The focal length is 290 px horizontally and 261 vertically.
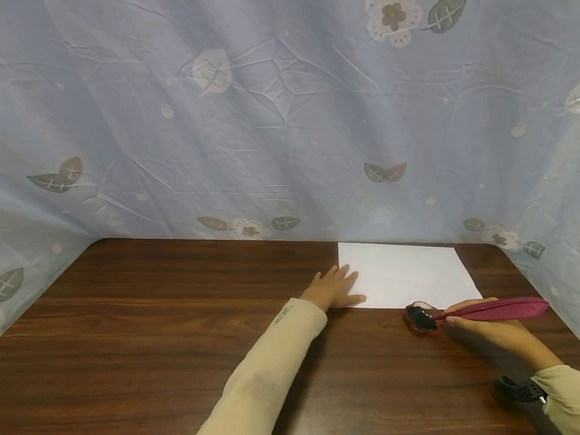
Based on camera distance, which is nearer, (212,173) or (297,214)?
(212,173)

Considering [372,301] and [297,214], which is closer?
[372,301]

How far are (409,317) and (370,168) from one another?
1.058 feet

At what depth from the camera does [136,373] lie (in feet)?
1.543

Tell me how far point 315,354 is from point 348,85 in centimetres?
48.8

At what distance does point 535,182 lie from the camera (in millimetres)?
541

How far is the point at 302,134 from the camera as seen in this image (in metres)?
0.526

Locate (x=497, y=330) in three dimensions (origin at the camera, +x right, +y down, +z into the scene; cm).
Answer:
(31.4, 19.1, 40.7)

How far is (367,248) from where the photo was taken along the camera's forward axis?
724 millimetres

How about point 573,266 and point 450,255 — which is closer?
point 573,266

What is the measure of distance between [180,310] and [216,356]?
0.400 ft

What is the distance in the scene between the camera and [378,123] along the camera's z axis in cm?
49.4

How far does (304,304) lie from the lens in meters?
0.426

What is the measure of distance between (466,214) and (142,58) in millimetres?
707

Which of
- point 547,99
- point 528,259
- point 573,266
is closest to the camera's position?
point 547,99

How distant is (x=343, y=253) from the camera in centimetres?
70.0

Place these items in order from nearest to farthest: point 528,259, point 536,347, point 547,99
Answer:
point 536,347 < point 547,99 < point 528,259

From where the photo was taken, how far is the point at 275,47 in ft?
1.435

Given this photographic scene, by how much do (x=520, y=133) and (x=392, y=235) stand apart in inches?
13.85

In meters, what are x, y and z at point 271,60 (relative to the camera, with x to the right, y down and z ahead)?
(-0.026, -0.265, 0.448)

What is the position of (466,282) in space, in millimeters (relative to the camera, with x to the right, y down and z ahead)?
(388, 161, 600)

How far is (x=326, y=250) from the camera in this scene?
0.703 meters

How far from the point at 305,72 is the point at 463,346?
577 mm
